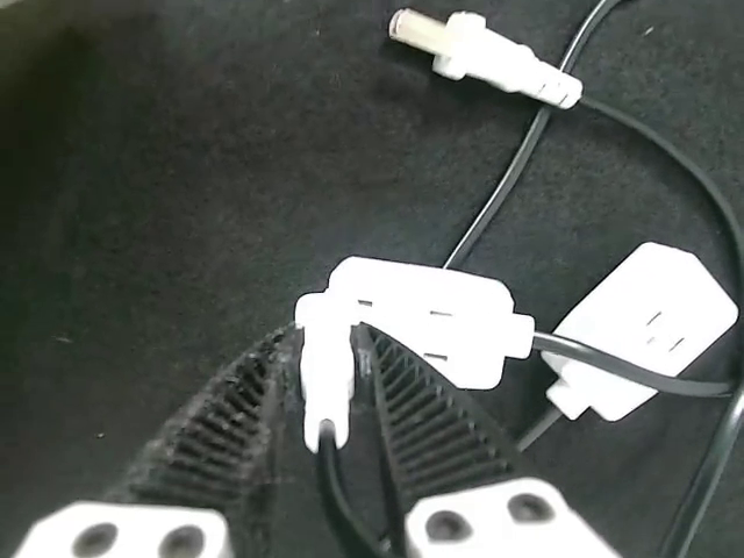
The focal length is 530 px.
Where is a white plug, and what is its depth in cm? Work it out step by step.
Pixel: (466, 49)
Opposite edges: (390, 27), (565, 73)
Size in the image = √((565 - 390)² + (73 - 27)²) = 181 px
Real size ≈ 4.8 cm
Depth = focal length · real size / size in the image = 530 · 4.8 / 181 = 14.1 cm
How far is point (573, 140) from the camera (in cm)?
15.5
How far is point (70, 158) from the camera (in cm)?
14.2
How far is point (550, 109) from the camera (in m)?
0.151
